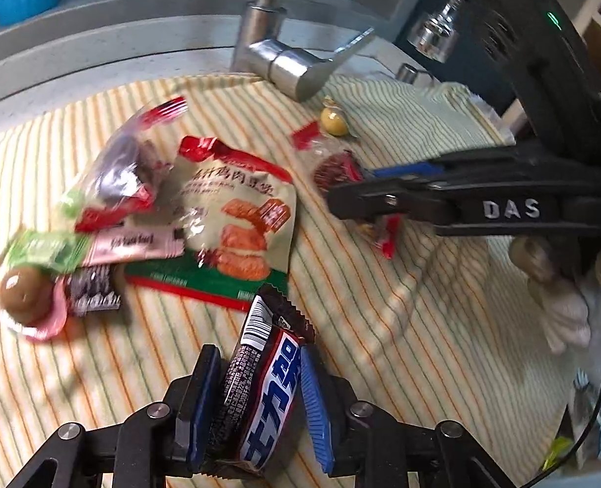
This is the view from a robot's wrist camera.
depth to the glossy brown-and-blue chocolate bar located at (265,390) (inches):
4
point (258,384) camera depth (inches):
4
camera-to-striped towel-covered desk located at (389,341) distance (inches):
6
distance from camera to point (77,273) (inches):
4
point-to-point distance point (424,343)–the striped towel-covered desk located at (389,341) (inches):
1
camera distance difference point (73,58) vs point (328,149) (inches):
2
